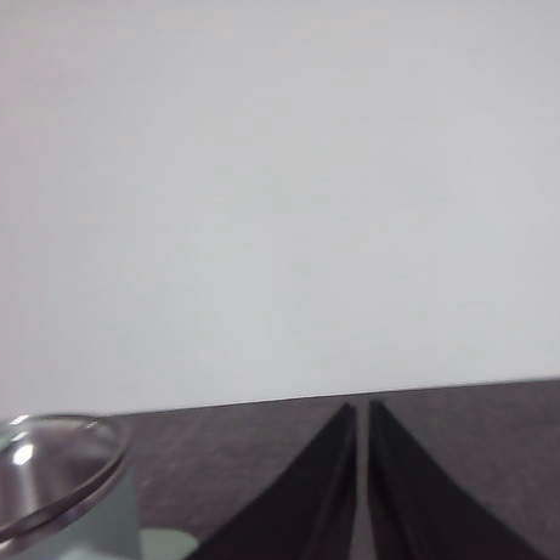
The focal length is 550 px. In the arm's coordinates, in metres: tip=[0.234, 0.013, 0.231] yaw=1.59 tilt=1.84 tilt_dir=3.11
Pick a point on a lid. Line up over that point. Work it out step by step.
Lid: pixel (32, 468)
Spot straight below the gripper: below the picture
Gap right in the picture: about -0.206 m
Gap up in the picture: about 0.196 m
Picture right, in the arm's axes = (cos(yaw), sin(yaw)) = (cos(1.59), sin(1.59)) = (-0.019, 1.000)
Picture up, in the arm's axes = (-sin(yaw), cos(yaw)) = (-1.000, -0.019)
Move = gap right * picture right + gap up * picture up = -0.206 * (-0.019, 1.000) + 0.196 * (-1.000, -0.019) = (-0.192, -0.210) m
New position = tip + move = (0.234, 0.013) + (-0.192, -0.210) = (0.042, -0.197) m
Distance to move = sqrt((-0.192)^2 + (-0.210)^2) = 0.285 m
Lined up before the move (within 0.02 m)? 0.285 >= 0.02, so no
